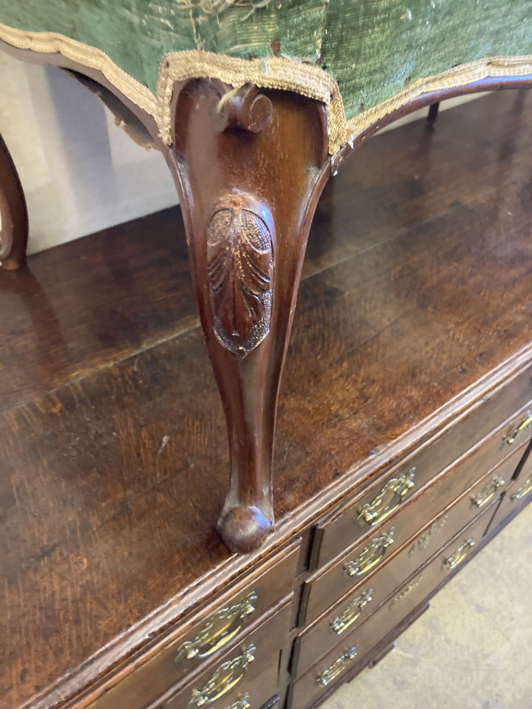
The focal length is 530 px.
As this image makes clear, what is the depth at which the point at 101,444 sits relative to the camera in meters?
0.54

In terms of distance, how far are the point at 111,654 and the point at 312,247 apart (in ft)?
1.92

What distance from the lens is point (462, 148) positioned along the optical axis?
3.43 ft

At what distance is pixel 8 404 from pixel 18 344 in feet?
0.33

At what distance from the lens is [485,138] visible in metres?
1.08

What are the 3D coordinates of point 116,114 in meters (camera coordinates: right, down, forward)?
(-0.15, -0.23, 0.52)

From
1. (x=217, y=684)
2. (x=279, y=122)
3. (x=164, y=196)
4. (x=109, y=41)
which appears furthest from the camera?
(x=164, y=196)

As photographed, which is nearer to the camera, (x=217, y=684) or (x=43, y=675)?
(x=43, y=675)

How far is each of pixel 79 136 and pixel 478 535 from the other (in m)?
0.98

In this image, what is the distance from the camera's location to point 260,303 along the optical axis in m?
0.32

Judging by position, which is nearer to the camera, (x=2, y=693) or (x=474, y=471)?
(x=2, y=693)

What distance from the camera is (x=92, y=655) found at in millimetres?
388

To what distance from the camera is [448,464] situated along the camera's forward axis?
69cm

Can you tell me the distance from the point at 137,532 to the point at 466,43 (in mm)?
471

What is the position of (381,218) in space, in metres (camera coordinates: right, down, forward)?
(0.19, -0.22, 0.86)

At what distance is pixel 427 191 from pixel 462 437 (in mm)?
472

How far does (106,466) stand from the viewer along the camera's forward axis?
52 centimetres

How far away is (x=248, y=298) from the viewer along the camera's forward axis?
317mm

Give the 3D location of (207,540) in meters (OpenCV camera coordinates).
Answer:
(-0.05, 0.16, 0.46)

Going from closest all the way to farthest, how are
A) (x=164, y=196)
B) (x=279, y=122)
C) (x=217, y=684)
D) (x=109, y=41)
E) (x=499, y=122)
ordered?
(x=279, y=122) < (x=109, y=41) < (x=217, y=684) < (x=164, y=196) < (x=499, y=122)

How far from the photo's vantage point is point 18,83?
0.68 meters

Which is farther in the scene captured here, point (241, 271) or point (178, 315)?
point (178, 315)

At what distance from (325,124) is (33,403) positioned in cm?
44
